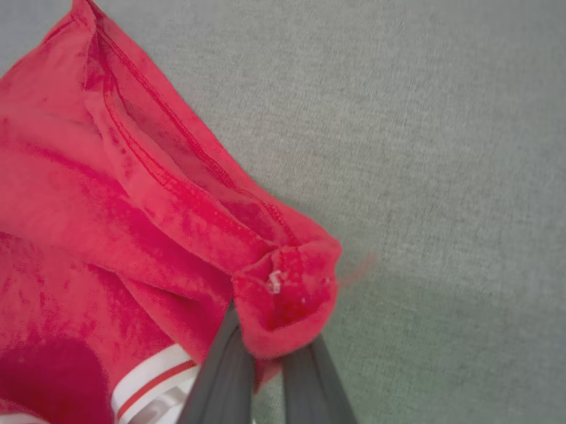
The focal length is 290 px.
What's the depth to the surface at [394, 398]? Report lengths in inches.

roughly 5.4 inches

In terms of depth, which comes first from the camera: the surface at [356, 376] or the surface at [265, 121]?

the surface at [356, 376]

Estimate depth: the surface at [450, 157]. Report lengths in inches.

roughly 6.6 inches

Depth reading at the surface at [545, 48]? Report lengths in inches.

roughly 7.6 inches

What depth would a depth sensor at the camera report for the surface at [406, 170]? Report lengths in inches.

roughly 6.5 inches

